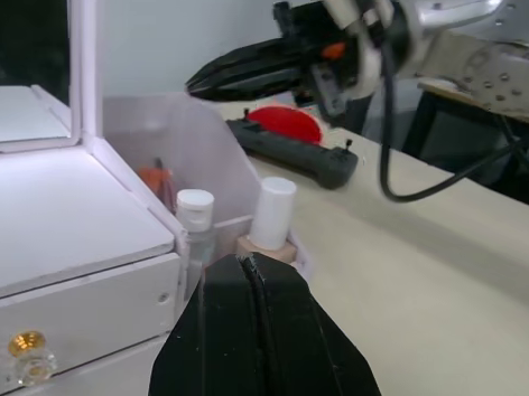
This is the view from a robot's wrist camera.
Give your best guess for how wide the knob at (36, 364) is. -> 0.6in.
